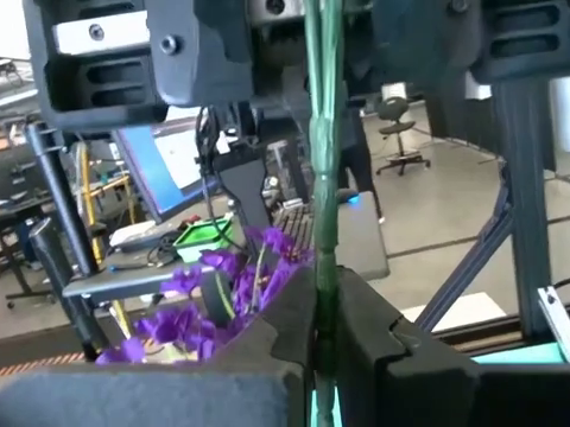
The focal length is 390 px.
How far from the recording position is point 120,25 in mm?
112

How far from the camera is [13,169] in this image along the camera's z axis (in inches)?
136.34

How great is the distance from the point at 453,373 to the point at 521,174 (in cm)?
53.4

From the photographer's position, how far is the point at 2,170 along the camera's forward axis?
342.3 cm

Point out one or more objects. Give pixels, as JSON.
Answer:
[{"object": "purple blooms", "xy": [184, 280]}]

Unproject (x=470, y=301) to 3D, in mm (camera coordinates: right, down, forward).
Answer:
(341, 163, 703)

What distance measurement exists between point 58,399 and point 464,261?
0.574 meters

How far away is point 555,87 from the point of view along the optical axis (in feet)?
11.117

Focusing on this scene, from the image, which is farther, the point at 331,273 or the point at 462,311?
the point at 462,311

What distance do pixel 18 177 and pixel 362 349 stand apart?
4228mm

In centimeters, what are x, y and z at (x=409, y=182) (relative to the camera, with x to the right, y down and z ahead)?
(139.5, -35.3, 433.0)

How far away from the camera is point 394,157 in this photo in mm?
4993

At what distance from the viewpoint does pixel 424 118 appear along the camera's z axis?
5.529 m

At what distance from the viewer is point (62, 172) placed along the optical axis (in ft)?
3.092

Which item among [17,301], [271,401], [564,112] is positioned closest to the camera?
[271,401]

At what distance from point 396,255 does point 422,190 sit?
1.401 metres

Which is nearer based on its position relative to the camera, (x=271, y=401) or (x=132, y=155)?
(x=271, y=401)

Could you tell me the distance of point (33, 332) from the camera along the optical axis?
3.121 metres
